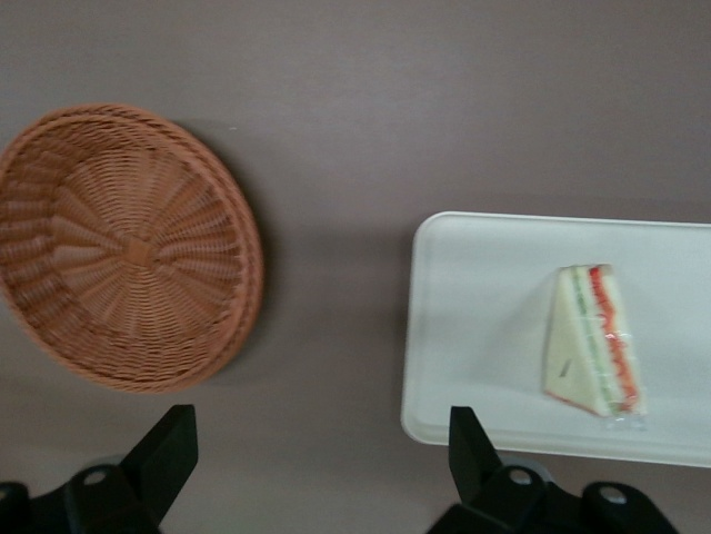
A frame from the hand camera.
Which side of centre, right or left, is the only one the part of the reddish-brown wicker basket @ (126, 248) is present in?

Left

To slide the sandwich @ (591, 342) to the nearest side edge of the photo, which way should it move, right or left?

Right

